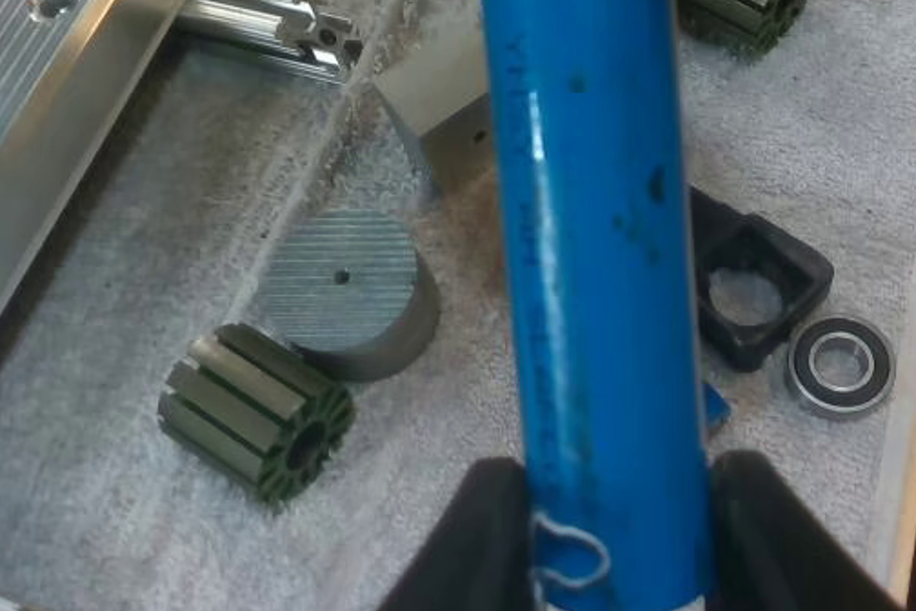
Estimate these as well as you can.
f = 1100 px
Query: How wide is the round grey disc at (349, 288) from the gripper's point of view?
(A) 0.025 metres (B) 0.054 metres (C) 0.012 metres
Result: B
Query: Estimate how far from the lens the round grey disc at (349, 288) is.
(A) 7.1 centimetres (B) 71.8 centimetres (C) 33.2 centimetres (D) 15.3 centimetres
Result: C
